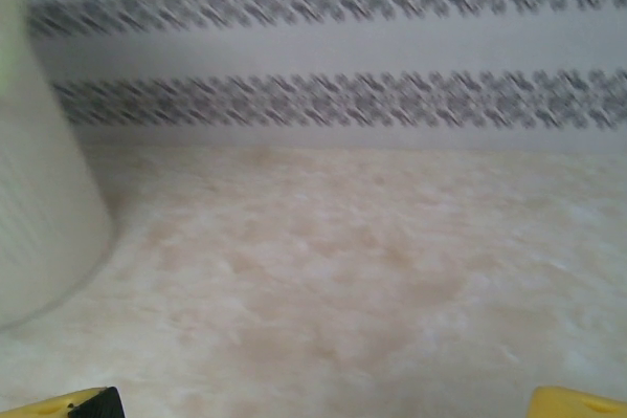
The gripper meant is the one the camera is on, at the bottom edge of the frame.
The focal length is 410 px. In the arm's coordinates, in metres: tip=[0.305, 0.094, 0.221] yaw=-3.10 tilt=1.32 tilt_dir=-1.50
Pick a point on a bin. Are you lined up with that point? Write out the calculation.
Bin: at (29, 205)
Spot straight below the gripper: below the picture
Error right in the picture ≈ -0.270 m
Error up in the picture ≈ 0.256 m
Picture right, in the arm's axes = (cos(yaw), sin(yaw)) = (cos(-3.10), sin(-3.10)) = (-0.999, -0.042)
Picture up, in the arm's axes = (-sin(yaw), cos(yaw)) = (0.042, -0.999)
Move = error right × picture right + error up × picture up = -0.270 × (-0.999, -0.042) + 0.256 × (0.042, -0.999) = (0.280, -0.244) m
Target = tip + move = (0.305, 0.094) + (0.280, -0.244) = (0.585, -0.150) m
Distance to move = √(0.280² + (-0.244)²) = 0.371 m
Lined up (within 0.02 m)? 0.371 ≥ 0.02, so no
